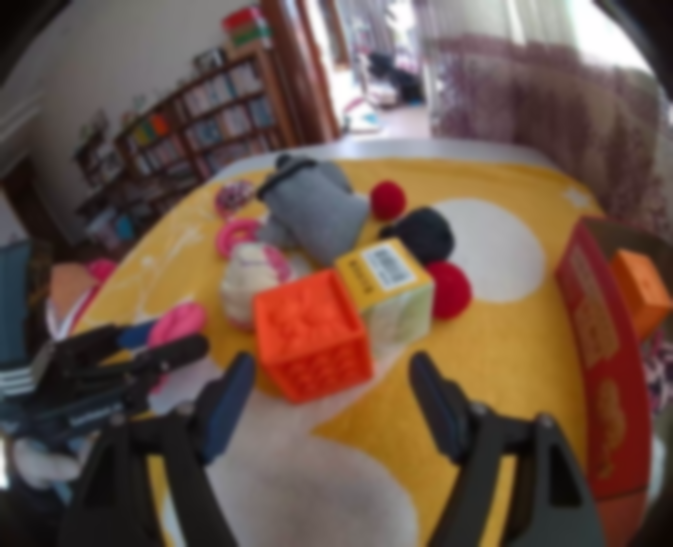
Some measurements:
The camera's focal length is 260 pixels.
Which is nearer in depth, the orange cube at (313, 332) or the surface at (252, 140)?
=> the orange cube at (313, 332)
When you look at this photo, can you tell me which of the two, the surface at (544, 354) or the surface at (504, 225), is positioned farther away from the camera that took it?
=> the surface at (504, 225)
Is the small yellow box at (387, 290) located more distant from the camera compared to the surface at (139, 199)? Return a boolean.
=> false
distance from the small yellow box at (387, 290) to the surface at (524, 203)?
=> 25.9 cm
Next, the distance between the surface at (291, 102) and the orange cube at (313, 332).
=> 172.3 cm
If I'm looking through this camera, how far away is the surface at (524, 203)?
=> 24.0 cm
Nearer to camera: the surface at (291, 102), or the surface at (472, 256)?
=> the surface at (472, 256)
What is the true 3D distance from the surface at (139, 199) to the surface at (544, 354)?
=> 296.2 cm
